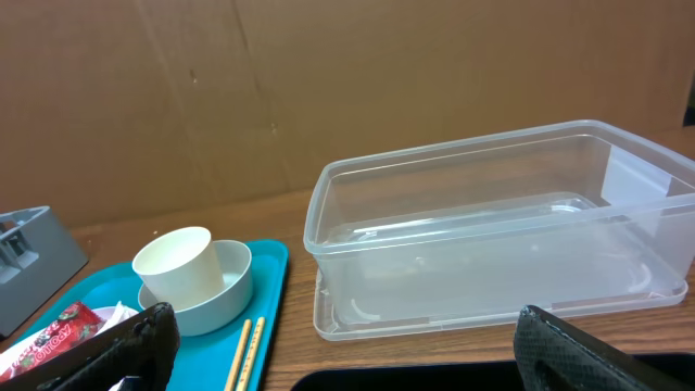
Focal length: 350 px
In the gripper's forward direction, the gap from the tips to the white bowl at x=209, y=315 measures 18.6 cm.
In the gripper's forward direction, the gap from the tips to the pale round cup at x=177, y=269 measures 18.8 cm.
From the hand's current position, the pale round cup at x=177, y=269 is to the left.
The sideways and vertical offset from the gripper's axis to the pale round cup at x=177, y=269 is 15.3 cm to the left and 12.4 cm down.
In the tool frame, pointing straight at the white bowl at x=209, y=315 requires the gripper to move down.
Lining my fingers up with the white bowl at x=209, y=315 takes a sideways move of 13.1 cm to the left.
